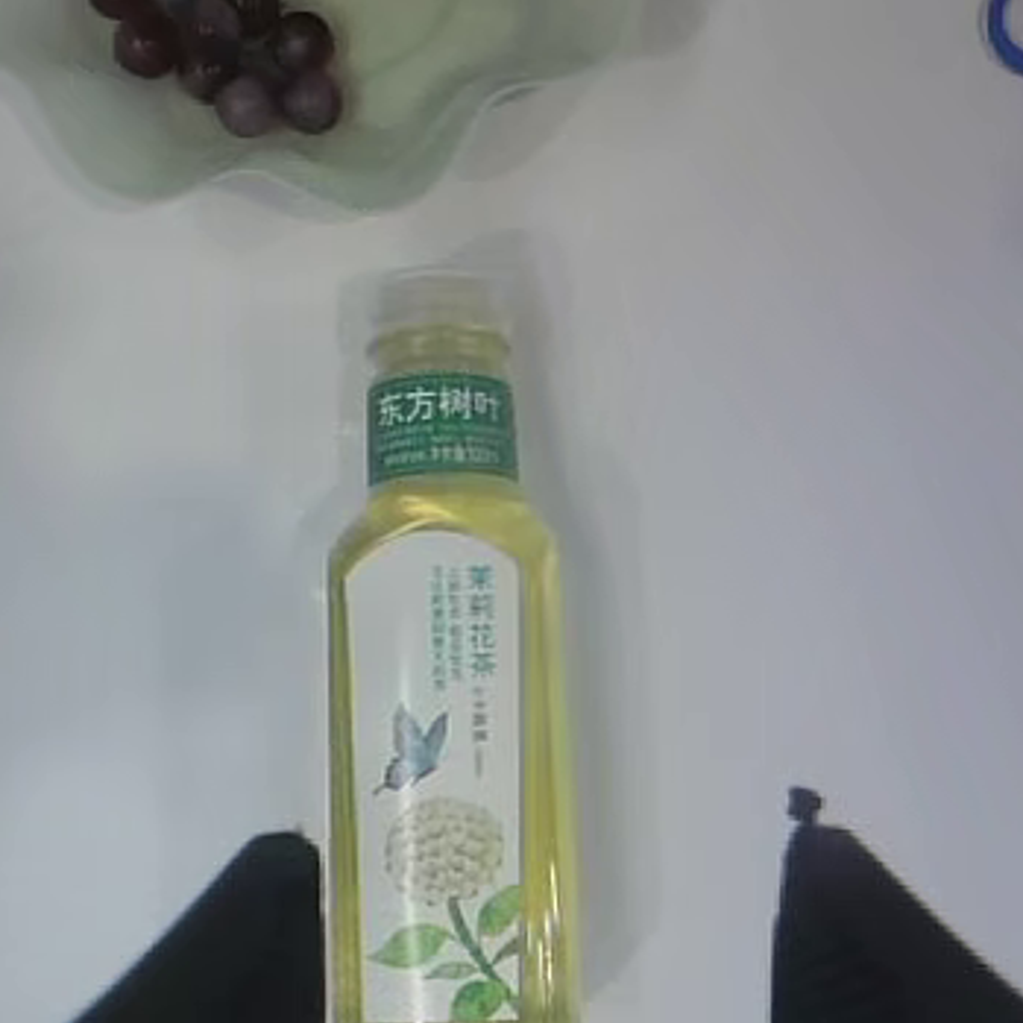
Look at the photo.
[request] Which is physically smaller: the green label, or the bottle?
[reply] The green label
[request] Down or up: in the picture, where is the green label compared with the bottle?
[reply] Up
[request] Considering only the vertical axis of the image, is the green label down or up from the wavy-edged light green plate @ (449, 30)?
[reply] Down
